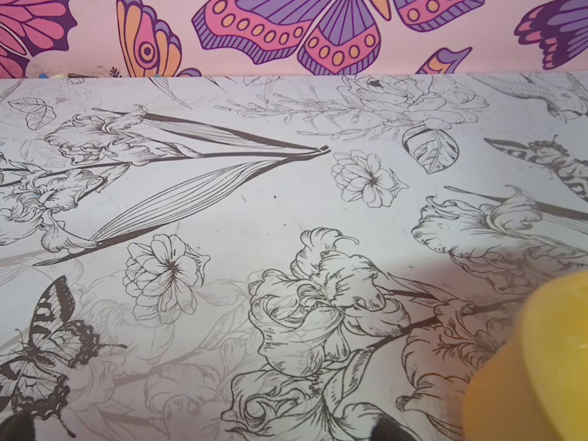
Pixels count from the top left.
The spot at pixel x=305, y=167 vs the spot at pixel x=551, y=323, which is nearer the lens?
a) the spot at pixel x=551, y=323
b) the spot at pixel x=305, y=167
a)

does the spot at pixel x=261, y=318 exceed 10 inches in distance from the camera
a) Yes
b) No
b)

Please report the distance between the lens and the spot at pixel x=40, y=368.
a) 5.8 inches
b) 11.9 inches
a)

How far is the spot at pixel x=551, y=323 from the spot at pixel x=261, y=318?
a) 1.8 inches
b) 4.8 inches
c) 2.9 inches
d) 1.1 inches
b)

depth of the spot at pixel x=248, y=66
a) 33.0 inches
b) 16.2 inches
b)

